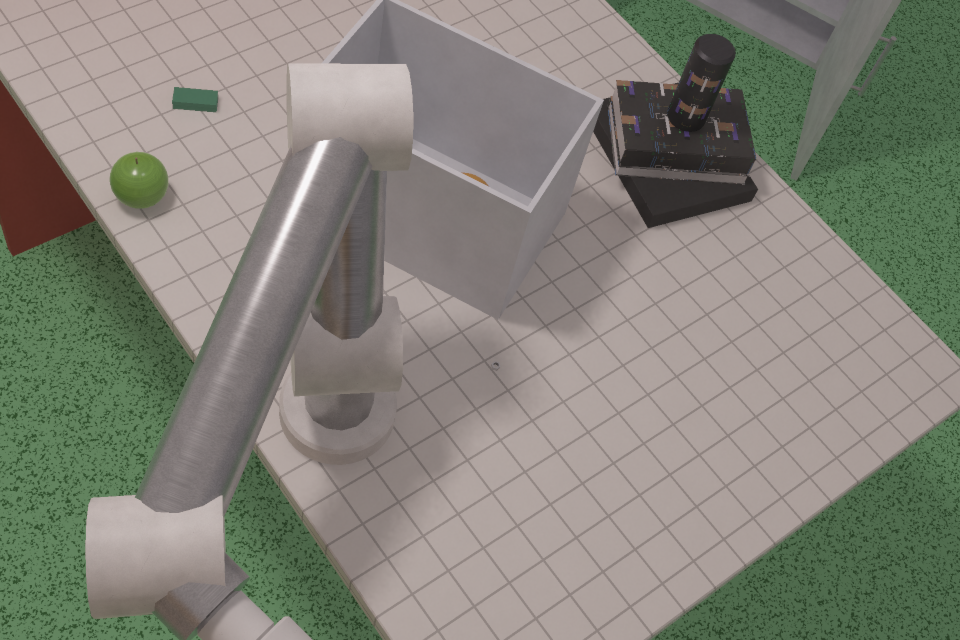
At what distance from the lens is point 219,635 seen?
1015mm

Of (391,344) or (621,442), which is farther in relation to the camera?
(621,442)

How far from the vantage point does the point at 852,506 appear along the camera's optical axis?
2.204 meters

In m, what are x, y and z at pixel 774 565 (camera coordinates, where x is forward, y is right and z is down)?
(2.119, 0.512, 0.427)

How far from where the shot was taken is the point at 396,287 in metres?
1.517

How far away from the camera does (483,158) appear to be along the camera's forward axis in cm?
160.6

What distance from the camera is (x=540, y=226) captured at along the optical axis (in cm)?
145.7

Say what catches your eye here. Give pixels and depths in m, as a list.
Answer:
- book [673,144]: 1.605 m
- can [701,82]: 1.540 m

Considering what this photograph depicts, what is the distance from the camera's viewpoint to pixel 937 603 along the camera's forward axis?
6.976 ft

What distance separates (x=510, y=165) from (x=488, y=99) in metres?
0.107

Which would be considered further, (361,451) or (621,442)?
(621,442)

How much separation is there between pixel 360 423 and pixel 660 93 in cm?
63.4

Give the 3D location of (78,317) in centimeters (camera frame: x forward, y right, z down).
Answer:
(217.6, -71.7, -0.4)

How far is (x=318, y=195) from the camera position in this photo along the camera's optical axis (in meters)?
1.094

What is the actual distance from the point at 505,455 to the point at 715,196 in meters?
0.485

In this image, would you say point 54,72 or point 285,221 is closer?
point 285,221

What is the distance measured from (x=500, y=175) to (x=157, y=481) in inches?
28.96

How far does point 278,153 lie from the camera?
160.2 cm
